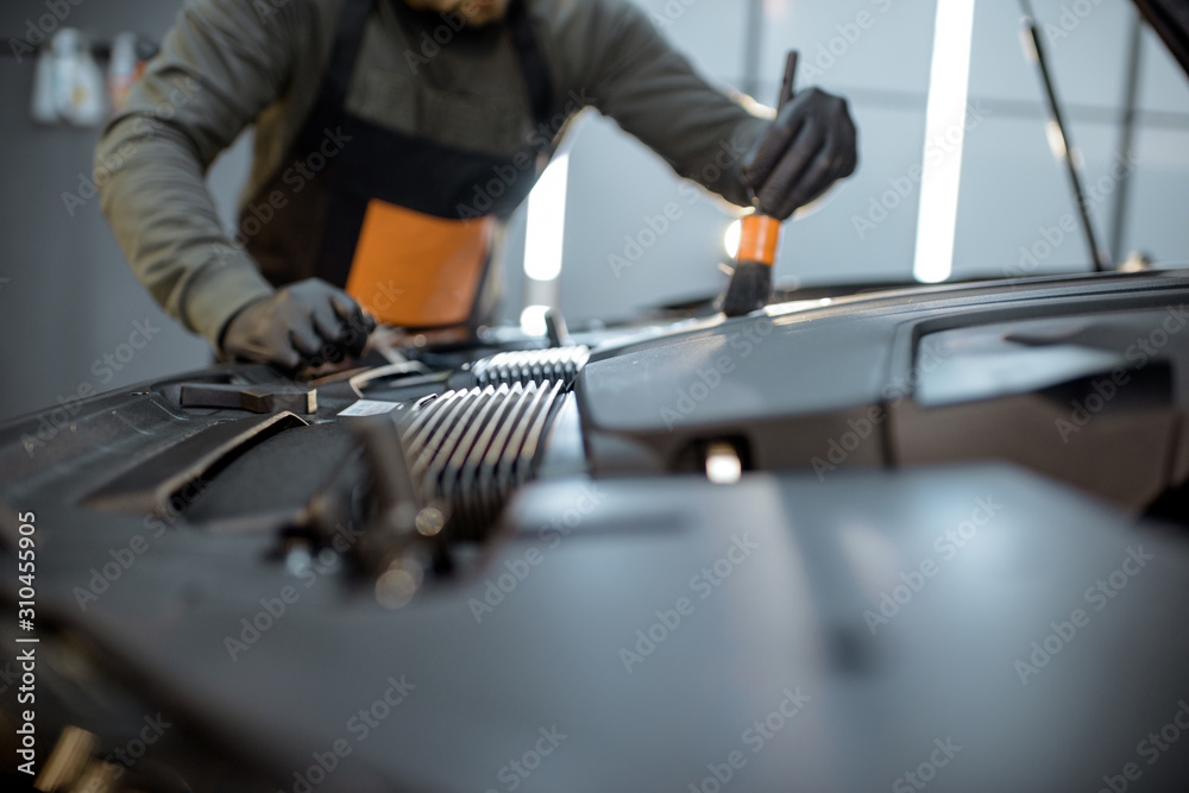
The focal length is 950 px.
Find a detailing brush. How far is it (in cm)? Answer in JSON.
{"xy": [759, 238], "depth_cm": 80.6}
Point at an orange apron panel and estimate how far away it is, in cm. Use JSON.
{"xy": [417, 265], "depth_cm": 124.0}
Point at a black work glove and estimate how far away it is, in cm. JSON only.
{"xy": [299, 327], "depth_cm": 72.9}
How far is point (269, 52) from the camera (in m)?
1.015
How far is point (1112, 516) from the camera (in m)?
0.420
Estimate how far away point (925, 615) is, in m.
0.407
